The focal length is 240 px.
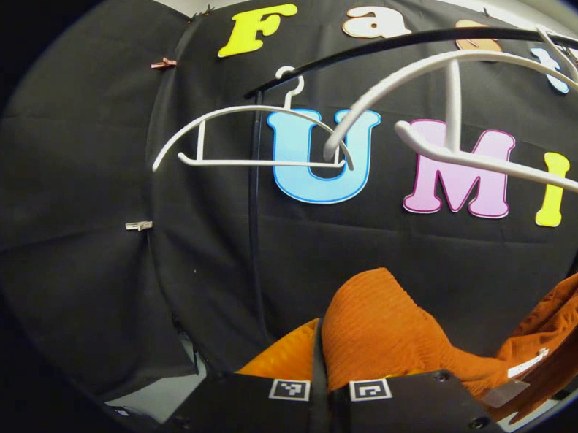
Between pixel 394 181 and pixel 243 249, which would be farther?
pixel 243 249

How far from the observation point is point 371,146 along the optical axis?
58.6 centimetres

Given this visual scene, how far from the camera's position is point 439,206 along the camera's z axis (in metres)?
0.55

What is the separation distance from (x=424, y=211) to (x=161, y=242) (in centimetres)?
94.5

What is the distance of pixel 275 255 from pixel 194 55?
1.00m

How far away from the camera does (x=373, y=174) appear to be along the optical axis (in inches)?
23.52

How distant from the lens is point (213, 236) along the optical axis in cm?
79.0

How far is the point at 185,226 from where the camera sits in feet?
2.68

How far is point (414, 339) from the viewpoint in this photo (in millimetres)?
92

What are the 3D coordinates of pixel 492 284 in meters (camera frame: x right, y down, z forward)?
(0.626, 0.257, 0.495)

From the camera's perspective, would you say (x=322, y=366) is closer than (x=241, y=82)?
Yes

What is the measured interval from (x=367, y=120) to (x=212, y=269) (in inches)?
30.16

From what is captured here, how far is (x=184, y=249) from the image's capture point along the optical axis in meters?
0.84

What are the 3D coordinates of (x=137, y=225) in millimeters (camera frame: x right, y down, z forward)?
(-589, 41, 764)

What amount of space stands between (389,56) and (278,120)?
43.1 centimetres

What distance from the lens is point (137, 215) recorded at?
2.577ft

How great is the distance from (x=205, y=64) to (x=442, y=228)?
3.573 ft

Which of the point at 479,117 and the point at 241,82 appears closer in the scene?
the point at 479,117

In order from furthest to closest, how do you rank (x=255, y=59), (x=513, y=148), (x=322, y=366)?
(x=255, y=59) > (x=513, y=148) > (x=322, y=366)

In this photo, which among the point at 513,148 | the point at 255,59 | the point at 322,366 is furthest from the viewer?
the point at 255,59

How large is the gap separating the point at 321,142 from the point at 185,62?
31.10 inches

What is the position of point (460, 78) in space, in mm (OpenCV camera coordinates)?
(506, -494, 450)

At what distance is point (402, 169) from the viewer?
56.8 centimetres
